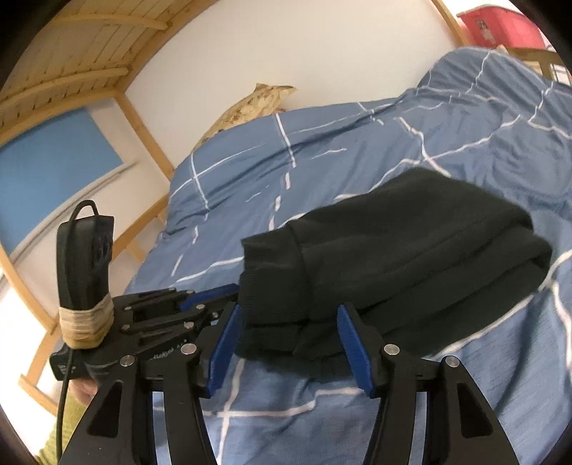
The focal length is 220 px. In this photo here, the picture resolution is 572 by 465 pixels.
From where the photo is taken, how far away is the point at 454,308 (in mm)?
131

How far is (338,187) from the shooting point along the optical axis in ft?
1.159

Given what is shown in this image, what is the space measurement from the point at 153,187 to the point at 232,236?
1072 mm

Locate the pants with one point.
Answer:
(393, 258)

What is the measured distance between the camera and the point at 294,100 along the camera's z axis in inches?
35.29

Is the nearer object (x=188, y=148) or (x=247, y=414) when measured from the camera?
(x=247, y=414)

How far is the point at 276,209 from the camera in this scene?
0.402 meters

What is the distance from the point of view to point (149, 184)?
3.697 ft

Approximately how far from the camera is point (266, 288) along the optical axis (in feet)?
0.524

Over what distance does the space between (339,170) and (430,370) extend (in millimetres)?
365

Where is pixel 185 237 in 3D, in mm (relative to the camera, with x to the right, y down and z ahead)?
(-331, -30, 654)

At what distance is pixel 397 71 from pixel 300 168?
0.809 meters

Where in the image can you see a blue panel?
(53,157)

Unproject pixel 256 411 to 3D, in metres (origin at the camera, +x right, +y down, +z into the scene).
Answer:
(-0.029, 0.145, 0.155)

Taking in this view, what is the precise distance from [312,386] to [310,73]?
1133 millimetres

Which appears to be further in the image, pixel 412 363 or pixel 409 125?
pixel 409 125

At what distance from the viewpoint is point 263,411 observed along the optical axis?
6.00 inches

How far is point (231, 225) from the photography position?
500mm

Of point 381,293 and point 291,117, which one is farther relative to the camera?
point 291,117
